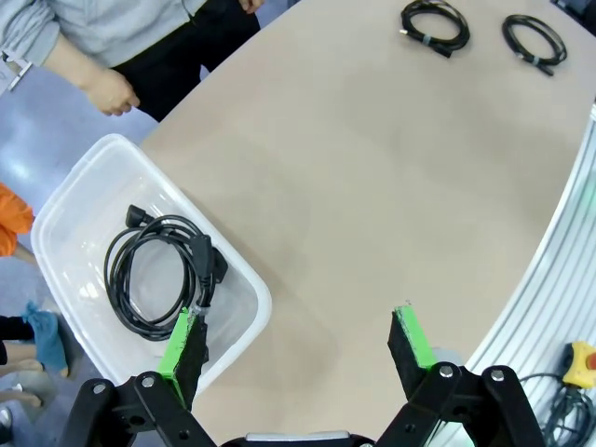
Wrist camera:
How much is the distance from the spot at pixel x=480, y=41 to the spot at pixel x=214, y=159 (mm)?
The distance separating the spot at pixel x=480, y=41 and the spot at pixel x=214, y=159 is roughly 540mm.
How far apart, point to point, are the spot at pixel x=173, y=167 and the spot at pixel x=133, y=271 (mm)?
Measured point to point, the spot at pixel x=173, y=167 and the spot at pixel x=133, y=271 are 173mm apart.
The spot at pixel x=52, y=104 to the spot at pixel x=46, y=292, how far (mm)?
In the real scene, the spot at pixel x=52, y=104 and the spot at pixel x=46, y=292 are separated by 1299mm, point to point.
